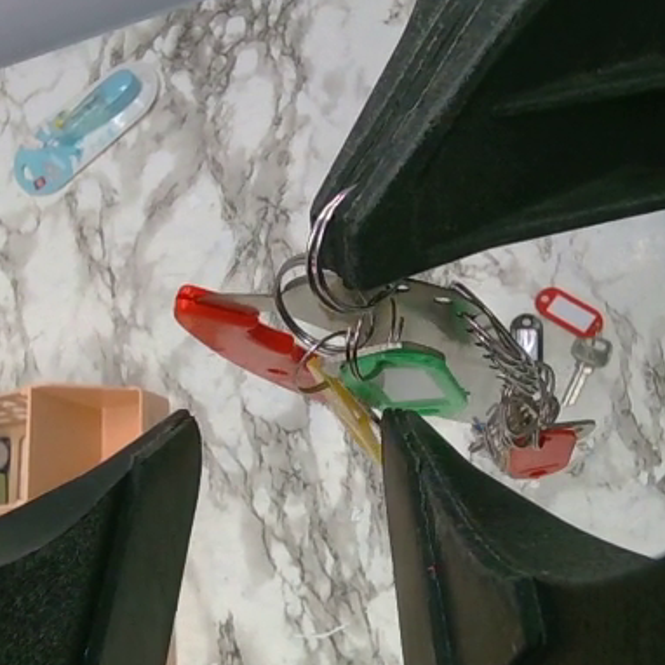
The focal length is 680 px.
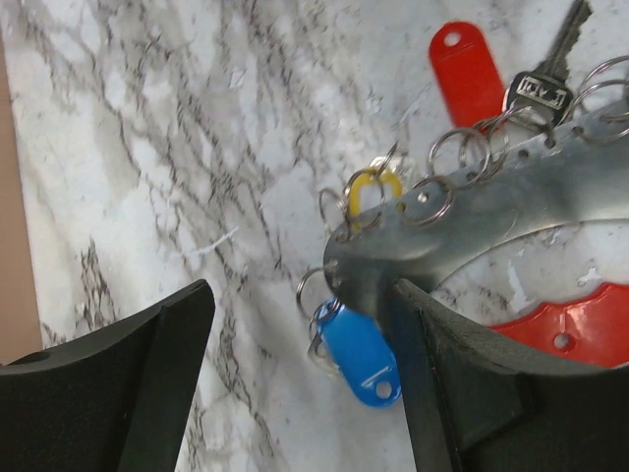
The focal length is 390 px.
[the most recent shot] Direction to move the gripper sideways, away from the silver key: left.
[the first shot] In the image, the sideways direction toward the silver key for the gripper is right.
